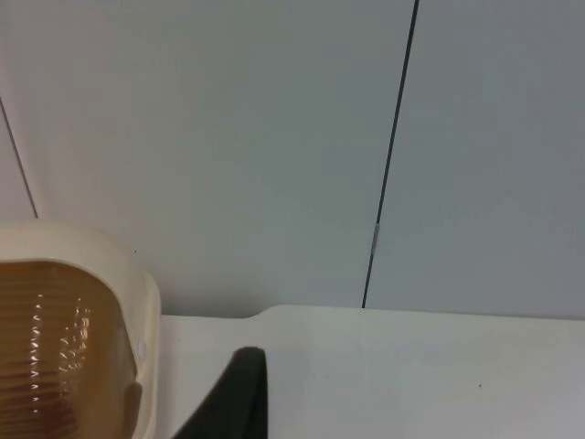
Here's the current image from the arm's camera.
Estimate how far from the lens the spot at (175, 119) is. In cm, please. Answer: 57 centimetres
From where this photo was taken, how far away is the spot at (96, 106), in cm? Answer: 56 centimetres
Judge whether the spot at (154, 375) lies more than 60 centimetres away from the camera. Answer: no
